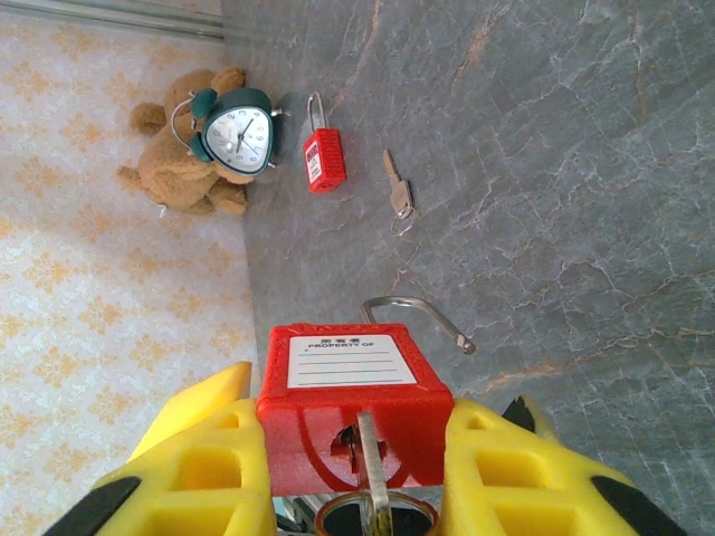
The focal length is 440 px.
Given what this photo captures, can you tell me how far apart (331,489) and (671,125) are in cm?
16.1

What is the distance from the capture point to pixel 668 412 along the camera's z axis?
16.1 cm

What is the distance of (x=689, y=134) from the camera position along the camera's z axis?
0.480 feet

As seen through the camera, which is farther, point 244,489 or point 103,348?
point 103,348

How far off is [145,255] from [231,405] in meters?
0.698

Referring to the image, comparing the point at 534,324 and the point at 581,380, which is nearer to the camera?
the point at 581,380

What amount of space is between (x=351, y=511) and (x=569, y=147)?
0.553ft

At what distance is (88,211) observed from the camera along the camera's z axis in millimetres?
666

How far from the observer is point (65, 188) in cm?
65.3

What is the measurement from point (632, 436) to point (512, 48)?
7.05 inches

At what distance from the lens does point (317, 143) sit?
36.7 centimetres

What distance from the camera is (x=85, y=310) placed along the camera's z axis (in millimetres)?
658

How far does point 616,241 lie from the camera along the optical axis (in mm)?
172

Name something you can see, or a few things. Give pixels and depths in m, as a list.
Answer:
- red padlock [352, 381]: 0.088 m

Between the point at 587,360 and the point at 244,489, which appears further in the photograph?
the point at 587,360

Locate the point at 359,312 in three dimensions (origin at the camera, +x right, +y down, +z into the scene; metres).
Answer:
(-0.002, 0.041, 0.375)

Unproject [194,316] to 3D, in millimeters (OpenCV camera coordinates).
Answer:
(-281, 88, 733)

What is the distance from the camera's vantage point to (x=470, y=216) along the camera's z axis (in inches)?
9.57
